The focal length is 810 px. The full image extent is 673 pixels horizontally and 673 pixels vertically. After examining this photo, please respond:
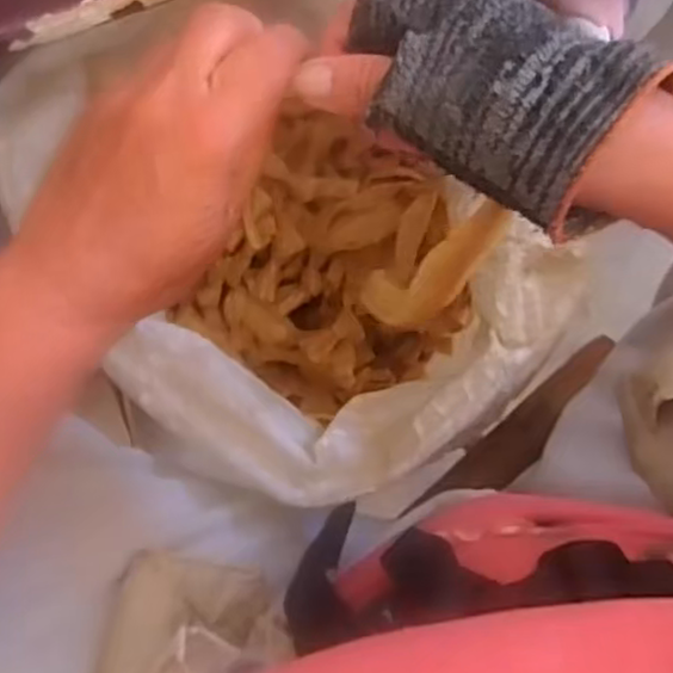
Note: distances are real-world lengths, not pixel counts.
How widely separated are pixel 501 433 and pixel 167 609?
248 mm

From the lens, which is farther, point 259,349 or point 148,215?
point 259,349

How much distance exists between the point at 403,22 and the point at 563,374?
315 millimetres

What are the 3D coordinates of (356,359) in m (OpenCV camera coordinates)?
(0.012, 0.015, 0.631)

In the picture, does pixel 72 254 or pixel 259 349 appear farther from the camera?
pixel 259 349

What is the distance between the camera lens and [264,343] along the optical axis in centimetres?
61.7

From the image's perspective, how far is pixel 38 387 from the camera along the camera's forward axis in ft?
0.90

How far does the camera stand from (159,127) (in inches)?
10.18

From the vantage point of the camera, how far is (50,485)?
38.0 centimetres

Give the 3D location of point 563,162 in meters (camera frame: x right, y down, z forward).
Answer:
(0.067, -0.053, 0.247)

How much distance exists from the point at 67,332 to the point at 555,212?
165 mm

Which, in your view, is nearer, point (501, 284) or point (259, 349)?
point (501, 284)

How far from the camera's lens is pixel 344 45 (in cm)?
28.6

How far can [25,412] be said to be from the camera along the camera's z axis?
273mm

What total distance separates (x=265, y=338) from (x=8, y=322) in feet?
1.16

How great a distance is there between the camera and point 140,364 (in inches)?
16.18

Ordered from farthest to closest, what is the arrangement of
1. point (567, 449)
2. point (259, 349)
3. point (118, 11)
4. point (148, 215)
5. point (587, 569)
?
point (259, 349), point (567, 449), point (118, 11), point (587, 569), point (148, 215)

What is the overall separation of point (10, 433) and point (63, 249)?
0.07 meters

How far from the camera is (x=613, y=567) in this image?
0.32 metres

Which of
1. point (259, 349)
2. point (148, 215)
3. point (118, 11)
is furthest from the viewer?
point (259, 349)

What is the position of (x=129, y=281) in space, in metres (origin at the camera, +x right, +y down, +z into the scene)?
(-0.073, -0.019, 0.276)

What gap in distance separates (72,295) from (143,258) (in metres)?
0.03

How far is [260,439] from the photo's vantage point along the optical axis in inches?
16.31
